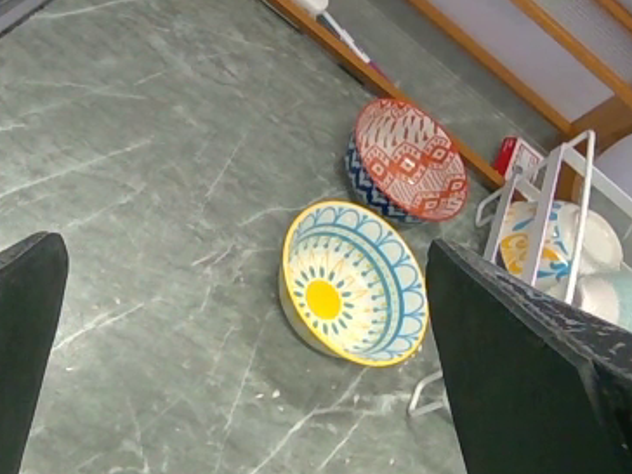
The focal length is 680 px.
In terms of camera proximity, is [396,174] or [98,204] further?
[396,174]

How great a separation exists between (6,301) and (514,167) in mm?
656

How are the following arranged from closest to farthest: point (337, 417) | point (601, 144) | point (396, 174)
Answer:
point (337, 417), point (396, 174), point (601, 144)

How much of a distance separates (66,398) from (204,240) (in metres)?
0.150

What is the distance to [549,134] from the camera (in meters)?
0.813

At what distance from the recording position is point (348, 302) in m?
0.529

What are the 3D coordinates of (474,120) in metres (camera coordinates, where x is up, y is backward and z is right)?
(0.128, -0.753, 0.172)

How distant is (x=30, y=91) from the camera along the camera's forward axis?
1.515ft

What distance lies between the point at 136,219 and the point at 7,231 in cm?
8.8

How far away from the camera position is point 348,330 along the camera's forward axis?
0.518 m

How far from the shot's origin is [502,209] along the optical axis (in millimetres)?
626

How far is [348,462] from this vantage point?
485mm

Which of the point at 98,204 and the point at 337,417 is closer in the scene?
the point at 98,204

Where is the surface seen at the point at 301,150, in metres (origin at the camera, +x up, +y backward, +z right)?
(0.076, -0.588, -0.013)

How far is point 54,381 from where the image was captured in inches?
15.54

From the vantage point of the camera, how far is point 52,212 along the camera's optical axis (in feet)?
1.431

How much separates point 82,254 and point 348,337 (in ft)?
0.662

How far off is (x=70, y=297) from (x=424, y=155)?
0.343 m

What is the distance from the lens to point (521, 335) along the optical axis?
0.103 meters

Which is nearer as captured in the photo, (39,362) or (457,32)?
(39,362)

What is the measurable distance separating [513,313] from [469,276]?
2.1cm

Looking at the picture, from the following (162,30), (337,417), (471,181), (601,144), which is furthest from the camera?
(601,144)

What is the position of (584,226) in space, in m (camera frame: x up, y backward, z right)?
(0.010, -0.595, 0.224)
